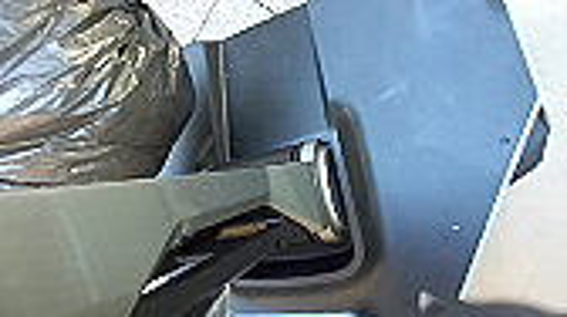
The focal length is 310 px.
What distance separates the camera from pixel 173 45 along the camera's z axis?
34.7 centimetres

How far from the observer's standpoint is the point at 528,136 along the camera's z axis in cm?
34.1

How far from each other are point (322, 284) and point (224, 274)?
0.719 feet

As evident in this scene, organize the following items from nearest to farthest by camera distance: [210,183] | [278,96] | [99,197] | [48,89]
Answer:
[99,197]
[210,183]
[48,89]
[278,96]

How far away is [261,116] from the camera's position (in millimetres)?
502

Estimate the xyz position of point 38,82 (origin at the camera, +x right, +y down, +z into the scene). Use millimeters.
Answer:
(-210, -66, 262)

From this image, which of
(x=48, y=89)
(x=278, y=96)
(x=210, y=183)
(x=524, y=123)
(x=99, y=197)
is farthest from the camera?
(x=278, y=96)

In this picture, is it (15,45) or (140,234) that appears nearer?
(140,234)

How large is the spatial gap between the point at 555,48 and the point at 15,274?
77.5cm

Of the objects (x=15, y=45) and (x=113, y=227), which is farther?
(x=15, y=45)

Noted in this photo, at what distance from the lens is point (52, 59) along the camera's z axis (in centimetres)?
26.9

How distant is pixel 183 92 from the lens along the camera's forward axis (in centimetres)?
34.4

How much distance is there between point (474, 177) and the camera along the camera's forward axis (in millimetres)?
351

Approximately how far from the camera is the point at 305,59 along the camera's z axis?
487 mm

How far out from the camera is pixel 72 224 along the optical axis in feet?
0.369

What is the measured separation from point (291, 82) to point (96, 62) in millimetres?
281

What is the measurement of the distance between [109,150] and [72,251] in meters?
0.200

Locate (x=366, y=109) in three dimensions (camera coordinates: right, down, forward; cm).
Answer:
(11.1, -6.6, 40.6)

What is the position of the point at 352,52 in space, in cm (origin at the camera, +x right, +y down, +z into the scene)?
(9.8, -15.0, 42.7)

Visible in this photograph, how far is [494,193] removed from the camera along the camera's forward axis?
1.119 feet

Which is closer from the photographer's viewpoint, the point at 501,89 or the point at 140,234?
the point at 140,234

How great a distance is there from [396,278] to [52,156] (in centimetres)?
37.7

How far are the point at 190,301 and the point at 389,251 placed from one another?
271 millimetres
